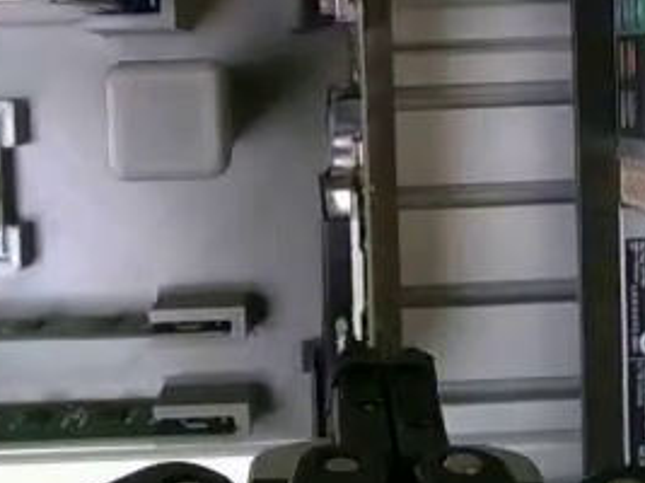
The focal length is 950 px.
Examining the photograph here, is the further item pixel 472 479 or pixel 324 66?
pixel 324 66

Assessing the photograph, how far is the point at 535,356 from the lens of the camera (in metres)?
0.386

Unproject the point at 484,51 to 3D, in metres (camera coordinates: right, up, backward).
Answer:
(0.063, 0.074, -0.367)

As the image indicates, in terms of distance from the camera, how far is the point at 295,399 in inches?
14.84

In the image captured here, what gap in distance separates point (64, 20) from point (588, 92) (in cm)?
19.7

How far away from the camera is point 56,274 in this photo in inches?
14.53

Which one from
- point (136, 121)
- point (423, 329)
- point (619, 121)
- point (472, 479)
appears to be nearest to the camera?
point (472, 479)

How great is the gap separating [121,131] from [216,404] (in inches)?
6.21

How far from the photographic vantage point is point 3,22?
0.351 m

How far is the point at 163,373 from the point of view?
37.5cm

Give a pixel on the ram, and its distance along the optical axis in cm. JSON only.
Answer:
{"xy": [61, 419], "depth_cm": 36.7}

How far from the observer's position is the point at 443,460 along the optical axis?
118 millimetres

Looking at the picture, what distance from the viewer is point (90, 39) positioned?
0.355 metres

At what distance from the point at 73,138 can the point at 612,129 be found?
0.204m

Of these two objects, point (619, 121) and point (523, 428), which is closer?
point (619, 121)

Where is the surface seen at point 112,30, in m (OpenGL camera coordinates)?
(-0.078, 0.078, -0.345)

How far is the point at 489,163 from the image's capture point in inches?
14.72

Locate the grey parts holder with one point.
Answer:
[179, 13]

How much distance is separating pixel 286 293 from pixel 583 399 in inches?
4.77
